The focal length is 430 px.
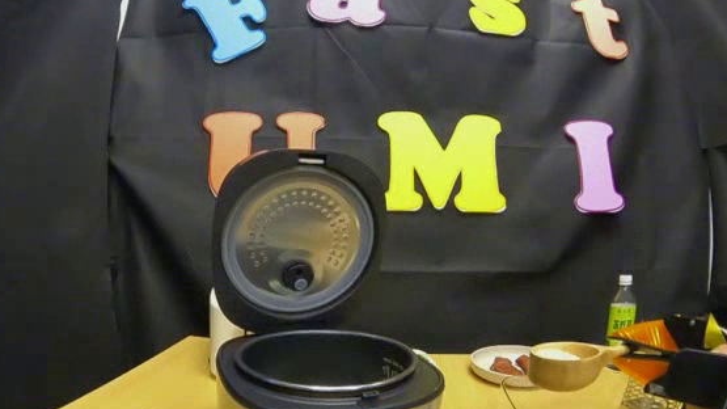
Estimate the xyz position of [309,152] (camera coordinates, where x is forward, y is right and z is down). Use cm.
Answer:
(46.9, -5.9, -6.7)

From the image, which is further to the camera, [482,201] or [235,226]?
[482,201]

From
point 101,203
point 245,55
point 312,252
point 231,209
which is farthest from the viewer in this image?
point 245,55

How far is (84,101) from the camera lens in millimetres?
846

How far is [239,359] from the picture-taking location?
0.360m

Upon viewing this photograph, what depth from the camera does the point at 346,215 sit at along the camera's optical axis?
51.3cm

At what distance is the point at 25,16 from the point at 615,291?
164.2cm

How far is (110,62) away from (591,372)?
4.112ft

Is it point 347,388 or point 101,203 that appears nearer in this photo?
point 347,388

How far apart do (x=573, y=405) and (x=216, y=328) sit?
1.949 feet

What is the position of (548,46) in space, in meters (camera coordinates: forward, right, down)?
(1.050, 0.555, -0.519)

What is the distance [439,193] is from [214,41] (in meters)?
0.753

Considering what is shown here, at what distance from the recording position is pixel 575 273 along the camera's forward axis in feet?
3.181

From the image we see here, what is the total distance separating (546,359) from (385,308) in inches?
23.56

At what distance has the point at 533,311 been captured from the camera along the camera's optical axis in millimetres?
958

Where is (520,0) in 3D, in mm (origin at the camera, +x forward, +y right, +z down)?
(1065, 509, -698)

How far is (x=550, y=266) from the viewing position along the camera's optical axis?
973 millimetres

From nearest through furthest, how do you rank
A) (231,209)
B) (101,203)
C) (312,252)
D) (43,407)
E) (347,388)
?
1. (347,388)
2. (231,209)
3. (312,252)
4. (43,407)
5. (101,203)

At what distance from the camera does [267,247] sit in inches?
19.41

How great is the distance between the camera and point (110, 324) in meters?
0.867

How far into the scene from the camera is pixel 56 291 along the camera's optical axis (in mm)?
735

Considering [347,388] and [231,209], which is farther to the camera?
[231,209]

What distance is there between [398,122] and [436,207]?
0.836ft
